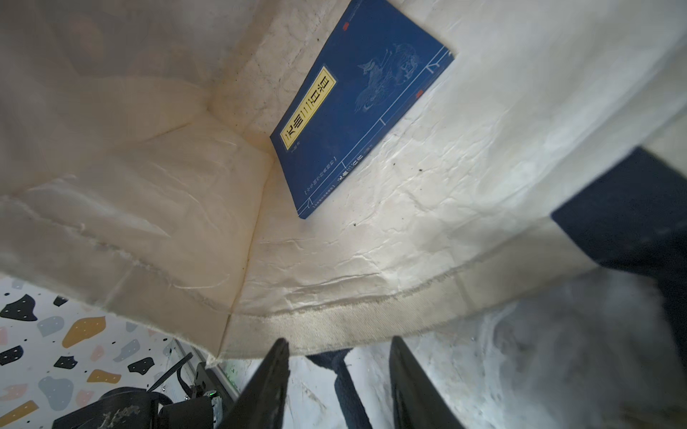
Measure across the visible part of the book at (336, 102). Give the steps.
Actual span ≈ 16.8 cm
Edge pixels: (281, 165), (410, 20)
Span in the image = √((410 − 281)² + (165 − 20)²) = 194 px
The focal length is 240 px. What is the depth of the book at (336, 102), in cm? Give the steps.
Distance = focal length × actual span / span in the image = 240 × 16.8 / 194 = 20.8 cm
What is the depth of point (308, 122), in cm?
23.9
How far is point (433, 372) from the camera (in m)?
0.15
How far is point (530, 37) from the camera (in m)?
0.11
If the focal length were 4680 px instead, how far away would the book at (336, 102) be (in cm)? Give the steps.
Distance = focal length × actual span / span in the image = 4680 × 16.8 / 194 = 405.3 cm
